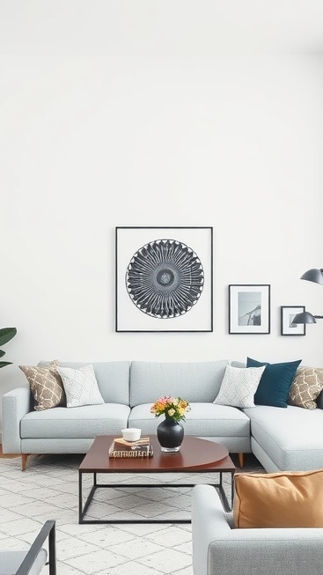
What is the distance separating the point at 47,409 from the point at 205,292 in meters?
1.85

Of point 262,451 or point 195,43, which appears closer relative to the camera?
point 262,451

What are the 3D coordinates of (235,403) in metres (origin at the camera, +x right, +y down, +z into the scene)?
(0.61, 0.96, 5.21)

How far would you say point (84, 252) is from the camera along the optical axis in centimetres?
601

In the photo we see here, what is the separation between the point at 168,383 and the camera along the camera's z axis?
5.54m

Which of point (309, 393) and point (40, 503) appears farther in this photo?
point (309, 393)

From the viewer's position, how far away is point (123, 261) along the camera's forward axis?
5979 millimetres

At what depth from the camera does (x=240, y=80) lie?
6.11 metres

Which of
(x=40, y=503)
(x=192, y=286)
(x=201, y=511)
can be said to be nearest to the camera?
(x=201, y=511)

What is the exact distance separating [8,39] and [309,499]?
4.99 metres

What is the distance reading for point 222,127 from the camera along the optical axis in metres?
6.10

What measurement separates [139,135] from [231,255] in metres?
1.41

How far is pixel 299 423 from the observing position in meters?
4.35

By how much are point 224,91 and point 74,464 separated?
143 inches

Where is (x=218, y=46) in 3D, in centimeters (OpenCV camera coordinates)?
(50, -211, 583)

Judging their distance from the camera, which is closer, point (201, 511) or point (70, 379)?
point (201, 511)

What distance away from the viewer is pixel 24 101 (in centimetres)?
608

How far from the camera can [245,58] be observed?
6084mm

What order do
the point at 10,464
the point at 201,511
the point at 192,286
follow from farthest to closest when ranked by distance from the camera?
the point at 192,286, the point at 10,464, the point at 201,511

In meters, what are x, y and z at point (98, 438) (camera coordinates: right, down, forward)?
(-0.44, 1.06, 4.41)

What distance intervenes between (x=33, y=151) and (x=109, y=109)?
80cm

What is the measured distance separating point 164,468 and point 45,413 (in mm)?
1660

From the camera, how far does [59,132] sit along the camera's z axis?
19.9 feet
